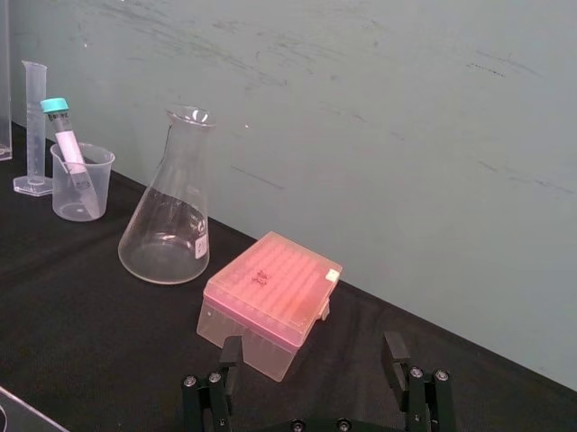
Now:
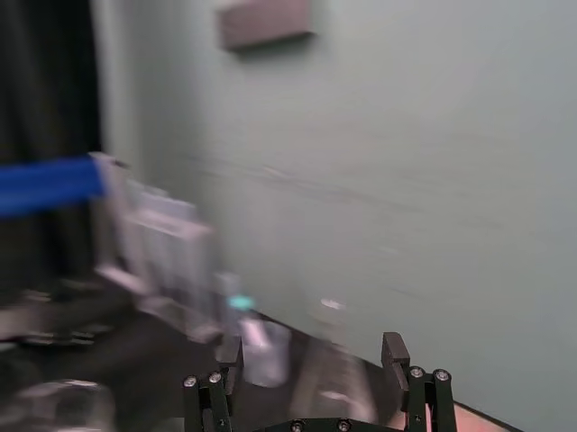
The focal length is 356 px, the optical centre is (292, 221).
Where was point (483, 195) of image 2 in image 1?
[395, 105]
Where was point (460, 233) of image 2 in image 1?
[364, 140]
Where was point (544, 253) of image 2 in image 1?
[431, 170]
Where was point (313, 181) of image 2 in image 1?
[223, 54]
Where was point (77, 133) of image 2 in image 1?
out of view
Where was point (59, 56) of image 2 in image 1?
out of view
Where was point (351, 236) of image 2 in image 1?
[253, 126]
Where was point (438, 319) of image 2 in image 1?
[323, 225]
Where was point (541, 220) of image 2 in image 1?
[437, 138]
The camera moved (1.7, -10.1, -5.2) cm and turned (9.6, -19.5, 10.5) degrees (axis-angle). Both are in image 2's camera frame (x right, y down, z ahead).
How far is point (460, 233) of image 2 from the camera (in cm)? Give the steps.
Same point in image 1: (364, 140)
Lens distortion: small
Without the rotation = (364, 140) rotated by (-9.6, 19.5, -10.5) degrees = (487, 170)
Shift in y = 170 − 233 = -63 px
Pixels from centre = 170 − 221 = -51 px
Depth = (focal length × move down − pixels from centre × move ahead) / shift = (356 × (-10.1) − (-51) × (-5.2)) / (-63) = (-3595.6 − 265.2) / (-63) = -3860.8 / (-63) = 61.3 cm
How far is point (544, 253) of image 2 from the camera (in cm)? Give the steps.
Same point in image 1: (431, 170)
Lens distortion: small
Without the rotation = (431, 170) rotated by (-9.6, 19.5, -10.5) degrees = (585, 184)
Shift in y = 184 − 253 = -69 px
Pixels from centre = 184 − 221 = -37 px
Depth = (focal length × move down − pixels from centre × move ahead) / shift = (356 × (-10.1) − (-37) × (-5.2)) / (-69) = (-3595.6 − 192.4) / (-69) = -3788 / (-69) = 54.9 cm
